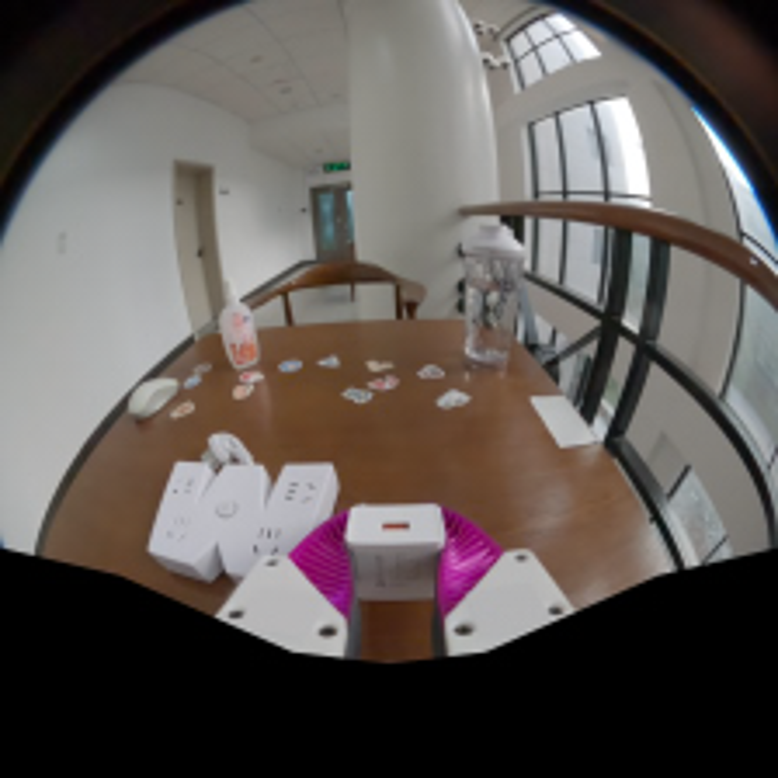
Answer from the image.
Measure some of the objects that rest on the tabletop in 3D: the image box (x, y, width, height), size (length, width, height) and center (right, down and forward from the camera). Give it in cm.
white power strip: [149, 462, 73, 118]; [10.7, 7.3, 3.3]; [-15.9, 11.2, 19.7] cm

